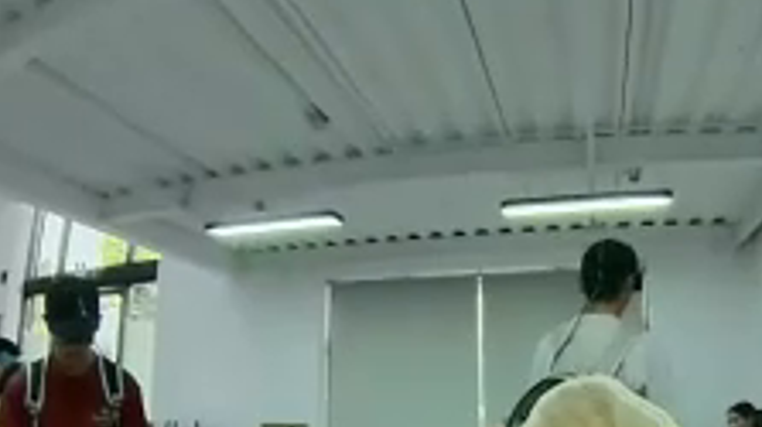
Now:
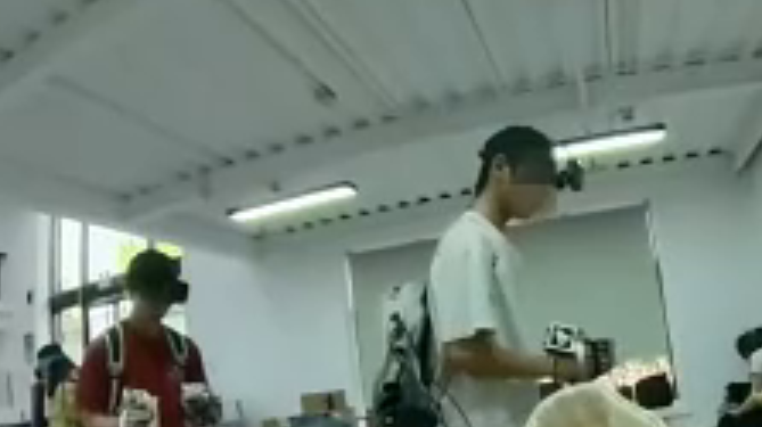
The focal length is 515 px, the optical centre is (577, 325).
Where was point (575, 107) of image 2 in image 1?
[581, 162]
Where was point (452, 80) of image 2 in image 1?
[453, 118]
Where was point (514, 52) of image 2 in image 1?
[522, 96]
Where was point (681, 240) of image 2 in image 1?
[674, 308]
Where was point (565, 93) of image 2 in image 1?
[572, 147]
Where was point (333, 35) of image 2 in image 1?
[331, 56]
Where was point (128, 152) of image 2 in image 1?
[108, 148]
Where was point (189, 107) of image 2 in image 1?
[174, 112]
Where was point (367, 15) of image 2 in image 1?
[369, 39]
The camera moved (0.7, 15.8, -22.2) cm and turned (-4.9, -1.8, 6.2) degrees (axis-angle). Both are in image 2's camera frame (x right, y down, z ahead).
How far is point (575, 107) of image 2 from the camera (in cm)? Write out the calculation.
Same point in image 1: (581, 162)
Lens distortion: too large to triangulate
Depth by eye: about 322.1 cm
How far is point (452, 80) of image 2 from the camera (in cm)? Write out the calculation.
Same point in image 1: (453, 118)
Lens distortion: too large to triangulate
Depth by eye: about 299.0 cm
